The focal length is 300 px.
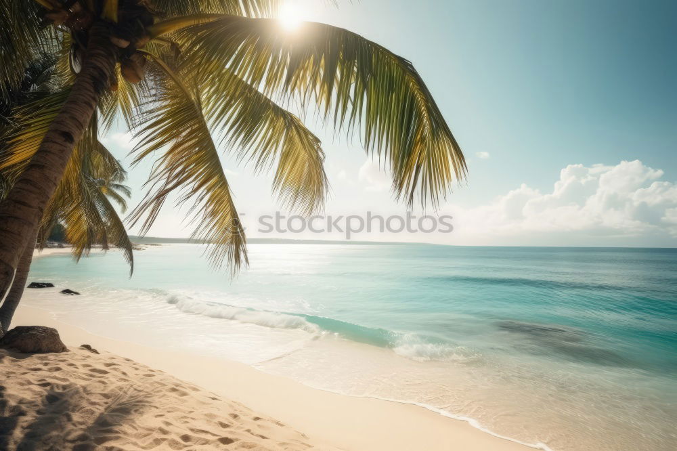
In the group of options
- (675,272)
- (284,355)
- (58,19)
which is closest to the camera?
(58,19)

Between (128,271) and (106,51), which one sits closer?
(106,51)

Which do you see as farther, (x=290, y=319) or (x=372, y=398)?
(x=290, y=319)

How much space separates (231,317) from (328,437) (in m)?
7.26

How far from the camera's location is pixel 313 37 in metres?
2.40

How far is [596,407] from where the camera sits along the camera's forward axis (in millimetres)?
5062

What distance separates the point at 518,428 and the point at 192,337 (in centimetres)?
677

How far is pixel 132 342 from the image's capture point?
21.4 feet

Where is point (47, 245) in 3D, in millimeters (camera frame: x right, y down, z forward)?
(-47589, 3269, 49781)

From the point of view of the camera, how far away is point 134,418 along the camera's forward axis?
266 centimetres

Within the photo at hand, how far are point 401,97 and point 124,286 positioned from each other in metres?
19.0

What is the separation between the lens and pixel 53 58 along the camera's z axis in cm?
609

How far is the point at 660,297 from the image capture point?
2020 cm

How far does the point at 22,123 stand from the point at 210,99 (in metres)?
1.66

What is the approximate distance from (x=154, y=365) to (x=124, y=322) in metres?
4.28

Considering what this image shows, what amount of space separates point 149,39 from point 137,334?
7.05 meters

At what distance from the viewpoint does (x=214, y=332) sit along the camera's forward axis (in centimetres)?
797

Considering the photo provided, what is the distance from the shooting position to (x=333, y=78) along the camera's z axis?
2.14 metres

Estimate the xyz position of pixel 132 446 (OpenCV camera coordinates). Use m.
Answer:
(-1.52, 1.63, 2.24)

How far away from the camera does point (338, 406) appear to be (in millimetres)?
4297

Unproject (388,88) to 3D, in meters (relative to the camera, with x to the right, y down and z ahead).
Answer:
(0.39, -1.07, 2.37)

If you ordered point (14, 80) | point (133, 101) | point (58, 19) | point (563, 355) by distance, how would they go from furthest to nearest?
point (563, 355) > point (133, 101) > point (14, 80) > point (58, 19)

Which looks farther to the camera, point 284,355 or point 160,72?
point 284,355
